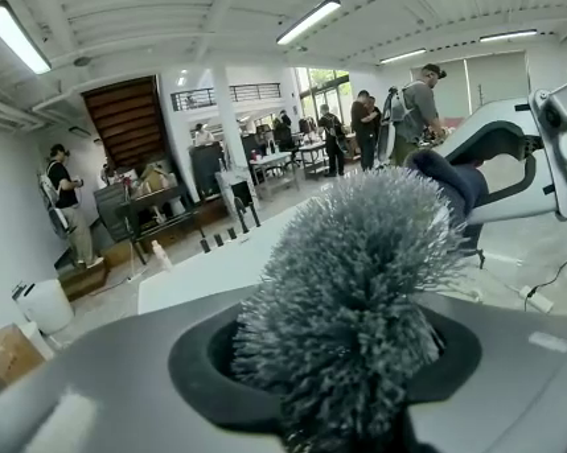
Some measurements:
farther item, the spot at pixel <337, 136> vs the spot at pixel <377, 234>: The spot at pixel <337, 136>
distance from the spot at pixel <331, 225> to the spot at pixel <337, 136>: 390.9 cm
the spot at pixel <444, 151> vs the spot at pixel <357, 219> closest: The spot at pixel <357, 219>
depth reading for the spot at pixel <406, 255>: 6.2 cm
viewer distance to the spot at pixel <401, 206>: 6.5 cm
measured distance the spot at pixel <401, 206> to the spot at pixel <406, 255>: 1.8 cm
